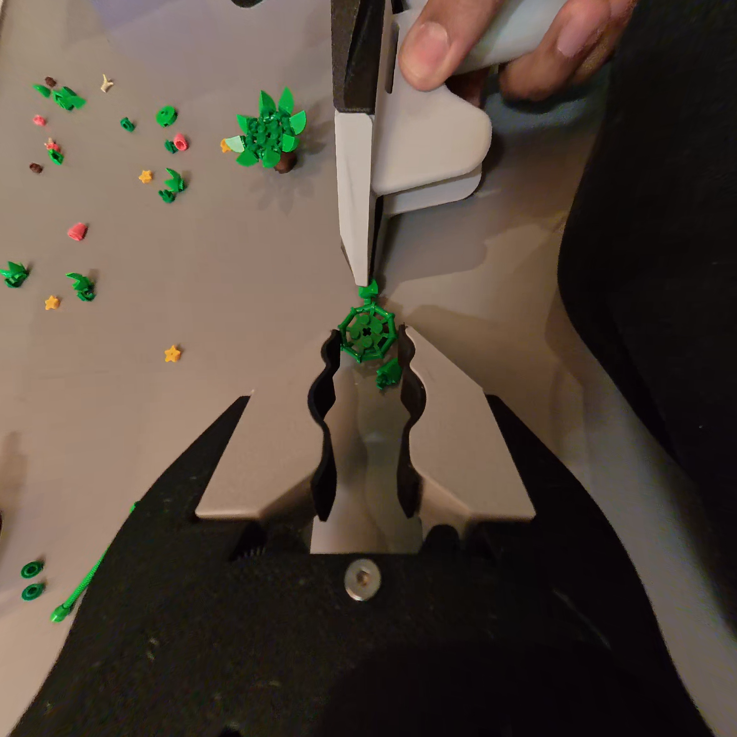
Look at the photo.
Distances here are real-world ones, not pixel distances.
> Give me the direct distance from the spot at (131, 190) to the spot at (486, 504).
That's roughly 29.6 centimeters.
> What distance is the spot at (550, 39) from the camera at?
Around 11.5 centimeters.
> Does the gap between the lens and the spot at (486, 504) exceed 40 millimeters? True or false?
True.
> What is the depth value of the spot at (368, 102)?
Estimated at 11.2 centimeters.
